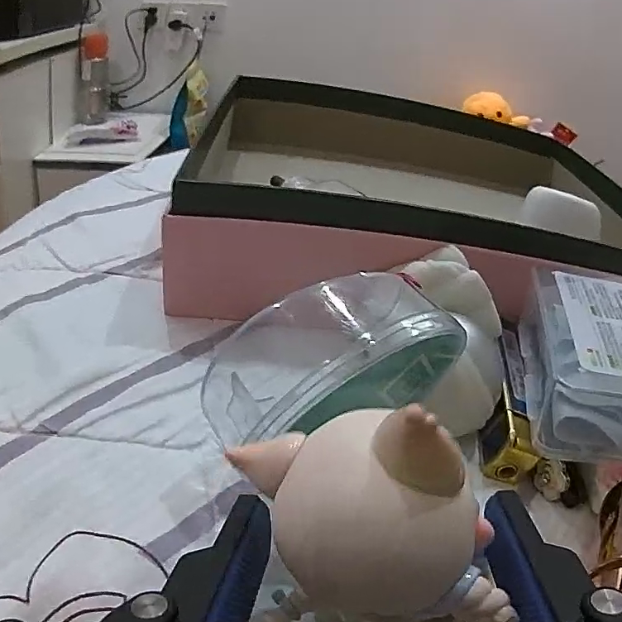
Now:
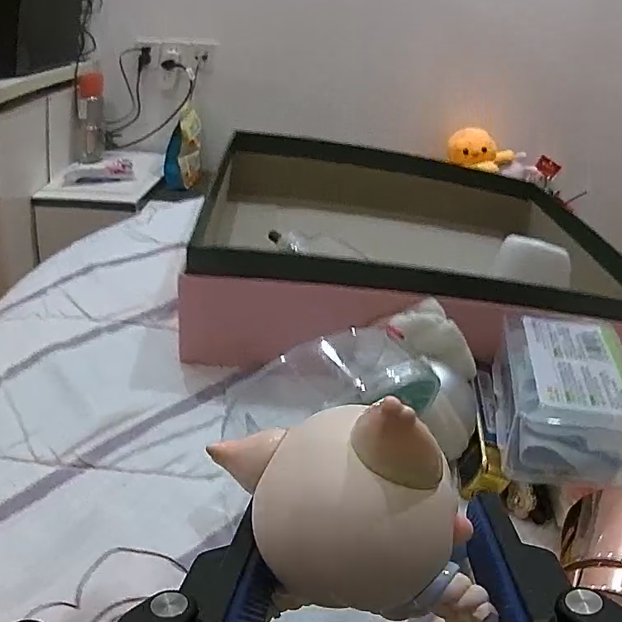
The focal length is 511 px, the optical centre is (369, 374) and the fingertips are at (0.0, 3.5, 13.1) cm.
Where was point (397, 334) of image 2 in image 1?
[413, 283]
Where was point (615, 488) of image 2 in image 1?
out of view
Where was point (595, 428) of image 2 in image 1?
out of view
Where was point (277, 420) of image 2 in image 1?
[270, 380]
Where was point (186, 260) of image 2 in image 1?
[172, 198]
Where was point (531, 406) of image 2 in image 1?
[568, 370]
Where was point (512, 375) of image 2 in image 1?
[545, 334]
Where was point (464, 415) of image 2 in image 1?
[490, 379]
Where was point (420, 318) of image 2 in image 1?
[440, 265]
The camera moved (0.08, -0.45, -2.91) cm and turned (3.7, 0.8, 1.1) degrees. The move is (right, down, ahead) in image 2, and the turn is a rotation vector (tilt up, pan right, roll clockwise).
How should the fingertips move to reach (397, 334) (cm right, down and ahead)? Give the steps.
Match in image 1: (413, 283)
Lens distortion: too large to triangulate
Depth ≈ 21.5 cm
Right of the camera = (x - centre x) · depth / focal length = (397 - 369) · 21.5 / 511 = 1.2 cm
Down from the camera = (y - centre y) · depth / focal length = (334 - 374) · 21.5 / 511 = -1.7 cm
From the fingertips = (right, down, depth) - fingertips = (1.2, -1.7, 21.5) - (0.0, 3.5, 13.1) = (1.2, -5.2, 8.4) cm
Between the fingers? no
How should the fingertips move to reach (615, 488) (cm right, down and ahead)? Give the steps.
Match in image 1: out of view, so can't triangulate
Depth ≈ 17.2 cm
Right of the camera ≈ 9.2 cm
Down from the camera ≈ 4.3 cm
From the fingertips = (right, down, depth) - fingertips = (9.2, 4.3, 17.2) - (0.0, 3.5, 13.1) = (9.2, 0.8, 4.1) cm
Between the fingers? no
